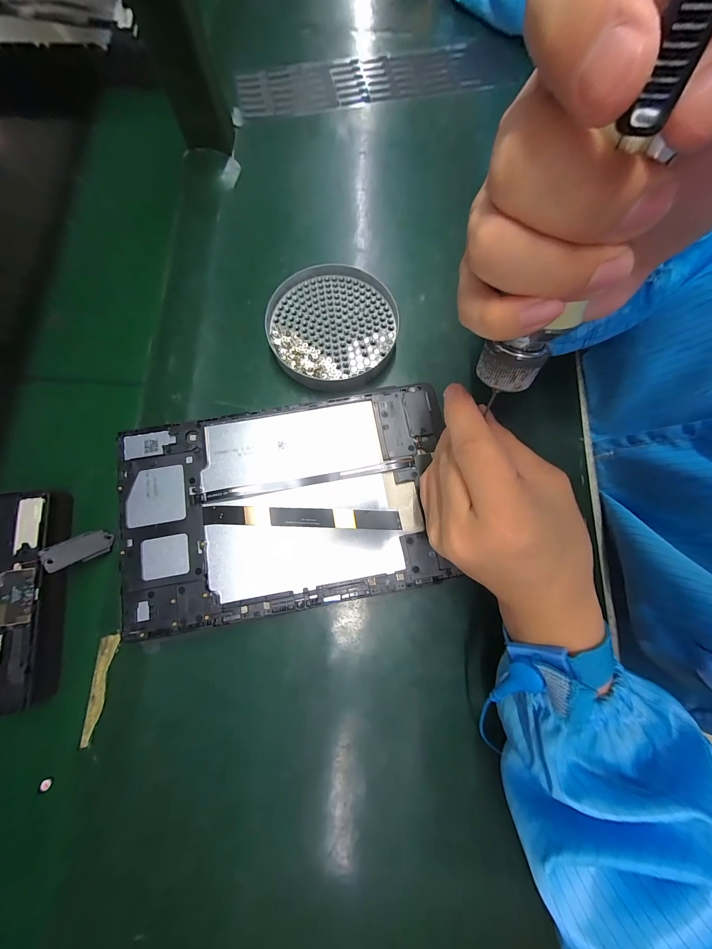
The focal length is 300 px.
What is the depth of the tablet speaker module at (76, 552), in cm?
23.0
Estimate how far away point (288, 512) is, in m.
0.218
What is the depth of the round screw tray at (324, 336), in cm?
27.1
